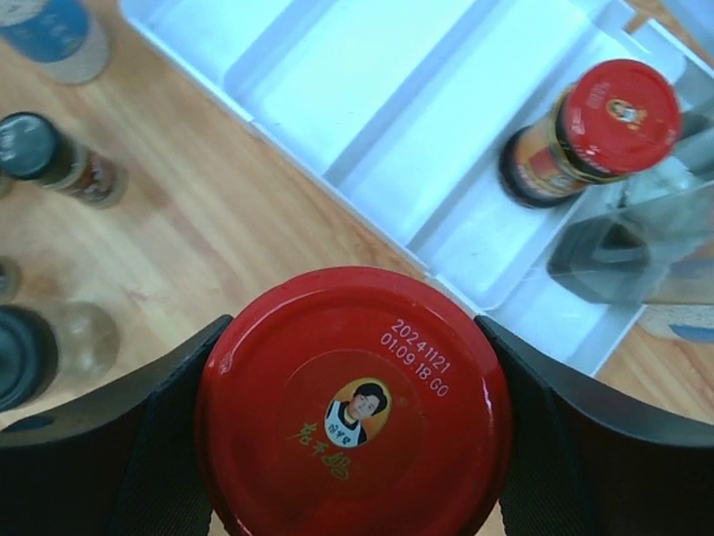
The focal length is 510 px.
1. the surface at (434, 58) further than 600 millimetres from cam
Format: JSON
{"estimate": false}
2. the surface at (660, 141) further than 400 millimetres from cam
Format: JSON
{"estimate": false}
3. the surface at (32, 258) further than 600 millimetres from cam
Format: JSON
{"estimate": false}
4. the surface at (135, 379) further than 41 millimetres from cam
Format: JSON
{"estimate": true}
5. the surface at (106, 468) further than 100 millimetres from cam
Format: JSON
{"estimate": false}
6. the surface at (33, 395) further than 100 millimetres from cam
Format: JSON
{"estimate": true}
7. how far away is the surface at (630, 23) from the camera in this shot
Measure in mm. Format: JSON
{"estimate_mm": 432}
